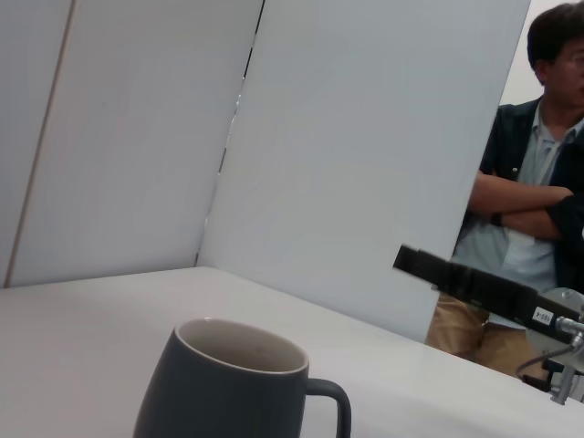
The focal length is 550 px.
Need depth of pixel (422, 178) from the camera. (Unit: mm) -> 830
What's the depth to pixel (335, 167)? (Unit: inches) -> 34.6
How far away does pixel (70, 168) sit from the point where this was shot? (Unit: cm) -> 63.2
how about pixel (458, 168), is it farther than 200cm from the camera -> no
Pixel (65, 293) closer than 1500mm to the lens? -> yes
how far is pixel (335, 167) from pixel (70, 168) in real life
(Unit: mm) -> 405
